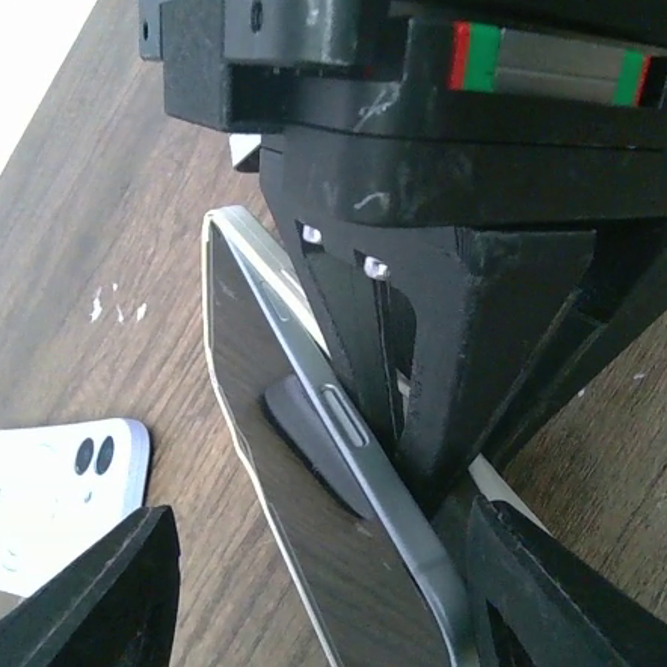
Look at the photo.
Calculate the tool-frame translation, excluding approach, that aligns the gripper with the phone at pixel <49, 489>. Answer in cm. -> 12.2 cm left and 10.7 cm down
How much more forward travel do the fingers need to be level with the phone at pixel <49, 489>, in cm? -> 13.7 cm
